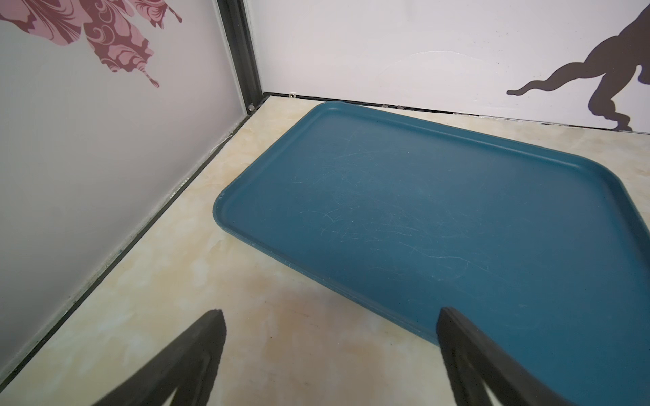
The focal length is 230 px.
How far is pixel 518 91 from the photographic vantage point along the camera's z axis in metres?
0.370

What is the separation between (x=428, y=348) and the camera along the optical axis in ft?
0.520

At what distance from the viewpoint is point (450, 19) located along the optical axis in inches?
13.24

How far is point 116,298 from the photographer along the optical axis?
18.2 cm

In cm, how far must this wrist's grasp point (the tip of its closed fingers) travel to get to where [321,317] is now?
8.7

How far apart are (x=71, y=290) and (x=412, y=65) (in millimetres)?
520

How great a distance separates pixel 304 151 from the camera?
0.310m

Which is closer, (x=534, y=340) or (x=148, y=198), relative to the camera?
(x=534, y=340)

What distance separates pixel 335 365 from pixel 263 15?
470 millimetres

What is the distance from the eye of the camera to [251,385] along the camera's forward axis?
14.5 centimetres

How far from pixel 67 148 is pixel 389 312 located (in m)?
0.322

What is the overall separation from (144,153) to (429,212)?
34.6cm

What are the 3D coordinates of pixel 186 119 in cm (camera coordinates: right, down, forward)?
(-21.1, -10.1, 33.6)

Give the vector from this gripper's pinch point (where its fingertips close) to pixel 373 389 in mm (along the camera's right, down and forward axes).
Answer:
(29, 66, 50)

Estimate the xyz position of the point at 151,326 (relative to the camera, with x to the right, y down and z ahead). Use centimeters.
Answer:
(-13.2, 9.3, 16.8)

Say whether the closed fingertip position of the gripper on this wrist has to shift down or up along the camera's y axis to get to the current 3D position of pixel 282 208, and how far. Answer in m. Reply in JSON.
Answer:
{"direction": "up", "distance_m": 0.035}

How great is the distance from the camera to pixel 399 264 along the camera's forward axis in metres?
0.200

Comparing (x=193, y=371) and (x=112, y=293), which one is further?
(x=112, y=293)

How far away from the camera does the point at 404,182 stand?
269 mm

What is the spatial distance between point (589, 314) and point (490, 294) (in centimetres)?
6.7

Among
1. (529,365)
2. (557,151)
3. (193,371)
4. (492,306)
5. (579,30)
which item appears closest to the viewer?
(193,371)

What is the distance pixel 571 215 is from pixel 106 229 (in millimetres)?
500

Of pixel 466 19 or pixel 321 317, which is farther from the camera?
pixel 466 19

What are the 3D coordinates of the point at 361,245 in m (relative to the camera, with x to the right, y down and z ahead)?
(0.030, 0.046, 0.213)

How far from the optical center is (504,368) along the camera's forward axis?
0.063 metres

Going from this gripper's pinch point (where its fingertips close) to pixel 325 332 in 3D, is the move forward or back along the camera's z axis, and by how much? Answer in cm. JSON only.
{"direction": "forward", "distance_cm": 7.1}

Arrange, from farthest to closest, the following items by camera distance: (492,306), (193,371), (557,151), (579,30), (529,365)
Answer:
(579,30), (557,151), (492,306), (529,365), (193,371)
